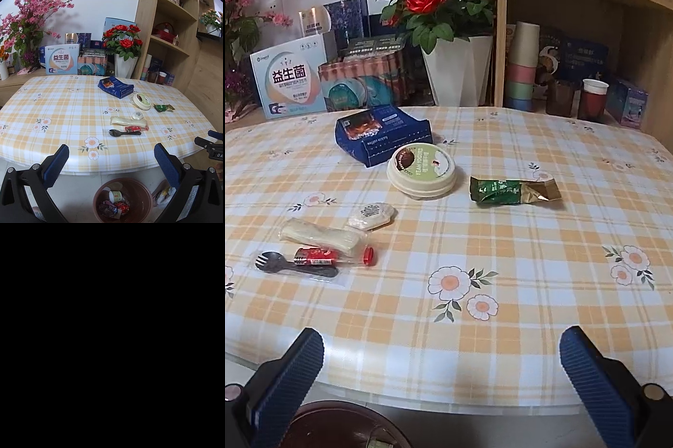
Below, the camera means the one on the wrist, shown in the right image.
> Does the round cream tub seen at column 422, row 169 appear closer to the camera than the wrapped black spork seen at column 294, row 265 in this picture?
no
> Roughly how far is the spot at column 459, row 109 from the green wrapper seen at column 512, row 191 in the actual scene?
0.359 m
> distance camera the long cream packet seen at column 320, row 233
0.292 m
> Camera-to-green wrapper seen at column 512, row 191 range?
0.344 m
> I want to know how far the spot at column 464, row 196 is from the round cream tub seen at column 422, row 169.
0.062 m
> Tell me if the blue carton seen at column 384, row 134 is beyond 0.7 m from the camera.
no
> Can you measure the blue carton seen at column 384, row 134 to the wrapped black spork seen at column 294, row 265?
0.238 m
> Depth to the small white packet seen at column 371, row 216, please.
0.322 m
